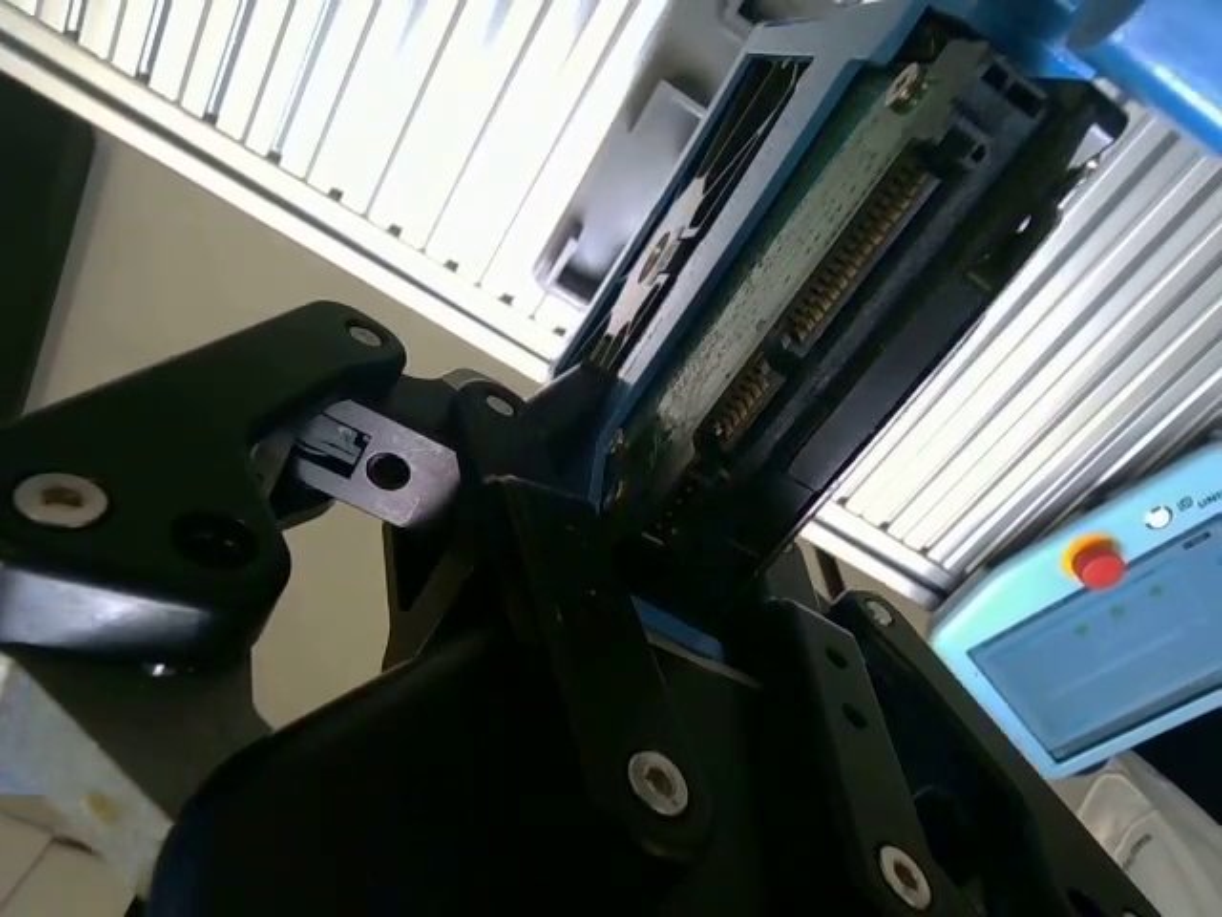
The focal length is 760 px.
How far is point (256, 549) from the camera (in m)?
0.07
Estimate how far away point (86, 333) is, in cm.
143.6
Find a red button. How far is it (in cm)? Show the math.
Location: (1100, 568)
Endpoints: (1077, 577), (1120, 556)
Apparent span = sqrt((1120 - 1077)**2 + (577 - 556)**2) = 48 px
True span ~ 3.0 cm
Distance from the camera = focal length * true span / apparent span = 760 * 3.0 / 48 = 47.5 cm
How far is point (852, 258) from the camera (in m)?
0.10
